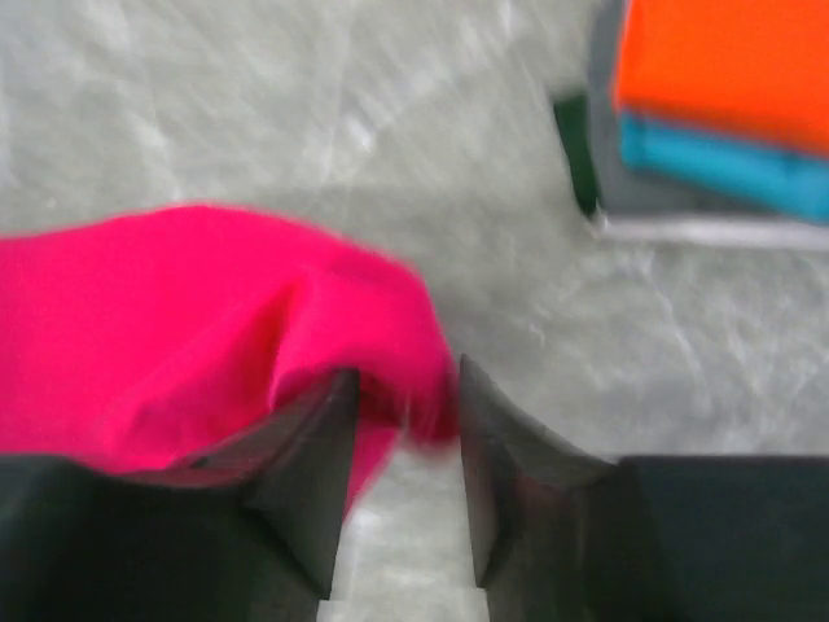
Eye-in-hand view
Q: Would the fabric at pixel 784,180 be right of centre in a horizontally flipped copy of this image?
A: no
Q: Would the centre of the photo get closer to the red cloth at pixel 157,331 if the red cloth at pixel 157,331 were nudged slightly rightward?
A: yes
